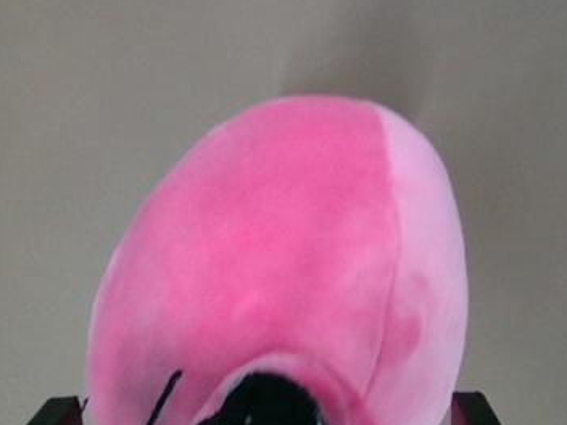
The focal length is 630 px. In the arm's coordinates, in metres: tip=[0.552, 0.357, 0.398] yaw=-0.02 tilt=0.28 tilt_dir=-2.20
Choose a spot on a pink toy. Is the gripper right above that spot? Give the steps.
Pink toy: pixel (277, 334)
Where the gripper would land: (267, 403)
Gap right in the image ≈ -0.002 m
Gap up in the image ≈ 0.005 m
Image right, in the arm's axes = (cos(yaw), sin(yaw)) = (cos(-0.02), sin(-0.02)) = (1.000, -0.020)
Image up, in the arm's axes = (-sin(yaw), cos(yaw)) = (0.020, 1.000)
Move = gap right × image right + gap up × image up = -0.002 × (1.000, -0.020) + 0.005 × (0.020, 1.000) = (-0.002, 0.005) m
New position = tip + move = (0.552, 0.357) + (-0.002, 0.005) = (0.550, 0.362) m
Distance to move = √((-0.002)² + 0.005²) = 0.005 m
Lined up (within 0.02 m)? 0.005 < 0.02, so yes
